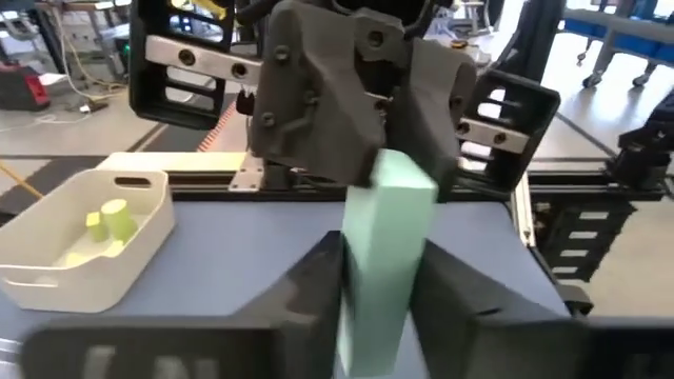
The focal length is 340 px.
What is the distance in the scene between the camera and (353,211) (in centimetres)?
9.9

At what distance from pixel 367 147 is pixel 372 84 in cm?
6.9

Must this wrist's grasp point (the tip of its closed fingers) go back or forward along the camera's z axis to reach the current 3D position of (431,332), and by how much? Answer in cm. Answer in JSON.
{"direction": "back", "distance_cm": 3.1}

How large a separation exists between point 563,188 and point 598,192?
0.05 m

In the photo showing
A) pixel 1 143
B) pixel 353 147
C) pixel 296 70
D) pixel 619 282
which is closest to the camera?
pixel 353 147

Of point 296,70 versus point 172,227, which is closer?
point 296,70

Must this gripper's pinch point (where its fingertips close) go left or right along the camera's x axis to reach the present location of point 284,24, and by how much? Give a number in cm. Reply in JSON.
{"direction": "left", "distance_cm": 3.0}

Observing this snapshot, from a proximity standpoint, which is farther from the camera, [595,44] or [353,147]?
[595,44]

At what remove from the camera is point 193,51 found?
0.463 feet

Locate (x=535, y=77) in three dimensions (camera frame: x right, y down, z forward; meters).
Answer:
(0.262, -0.155, 0.452)

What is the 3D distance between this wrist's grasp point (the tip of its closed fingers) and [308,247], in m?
0.37

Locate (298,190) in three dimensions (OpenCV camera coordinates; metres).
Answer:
(-0.068, -0.005, 0.567)

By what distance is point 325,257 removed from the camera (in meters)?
0.09

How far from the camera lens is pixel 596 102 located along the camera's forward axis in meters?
3.31

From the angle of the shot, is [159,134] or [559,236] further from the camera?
[159,134]

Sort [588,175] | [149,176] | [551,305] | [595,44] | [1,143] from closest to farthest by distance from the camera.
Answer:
1. [551,305]
2. [149,176]
3. [588,175]
4. [1,143]
5. [595,44]

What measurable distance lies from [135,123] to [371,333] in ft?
11.28

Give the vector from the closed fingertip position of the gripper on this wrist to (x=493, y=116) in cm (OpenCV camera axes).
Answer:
(6.9, -5.9, 6.5)

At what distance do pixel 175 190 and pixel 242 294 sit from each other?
26.4 centimetres

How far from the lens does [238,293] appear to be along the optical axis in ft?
1.34

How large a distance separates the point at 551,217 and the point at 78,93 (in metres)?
4.28

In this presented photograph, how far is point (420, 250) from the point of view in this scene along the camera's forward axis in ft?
0.29

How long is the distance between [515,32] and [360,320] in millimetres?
472

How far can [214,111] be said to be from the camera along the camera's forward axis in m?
0.16

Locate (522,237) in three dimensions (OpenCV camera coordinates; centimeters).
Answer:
(26.1, 6.3, 48.4)

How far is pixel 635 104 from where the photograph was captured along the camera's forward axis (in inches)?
127.44

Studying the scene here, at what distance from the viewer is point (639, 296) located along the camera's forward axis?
1444 mm
